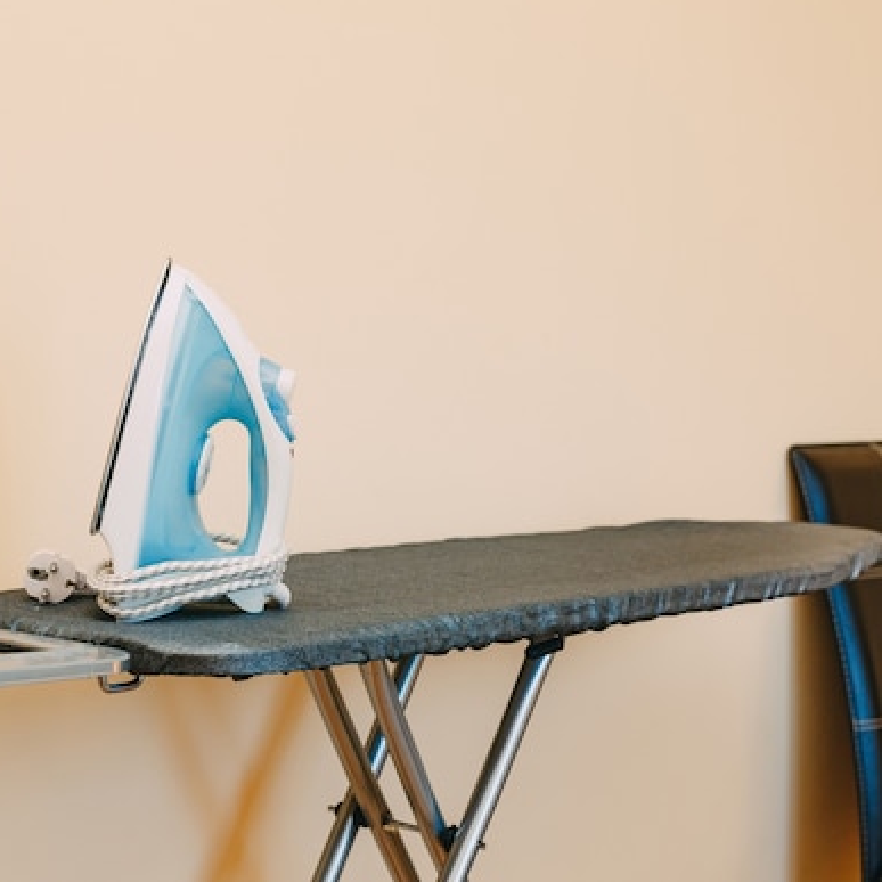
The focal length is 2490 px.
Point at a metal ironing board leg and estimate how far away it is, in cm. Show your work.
Position in the image: (406, 762)
Opposite edges: (370, 664), (445, 862)
Size in pixels = sqrt((445 - 370)^2 + (862 - 664)^2) = 212 px
Actual size ≈ 19.6 cm
Depth = focal length * actual size / size in pixels = 2490 * 19.6 / 212 = 230.2 cm
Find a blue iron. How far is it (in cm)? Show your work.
Position in the image: (178, 468)
Opposite edges: (160, 614), (215, 295)
Size in pixels = sqrt((215 - 160)^2 + (614 - 295)^2) = 324 px
Actual size ≈ 26.3 cm
Depth = focal length * actual size / size in pixels = 2490 * 26.3 / 324 = 202.1 cm
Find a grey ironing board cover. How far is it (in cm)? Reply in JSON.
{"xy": [459, 595], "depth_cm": 211.2}
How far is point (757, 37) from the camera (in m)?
3.348
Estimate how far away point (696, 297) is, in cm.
322.0
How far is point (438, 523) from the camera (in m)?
2.792
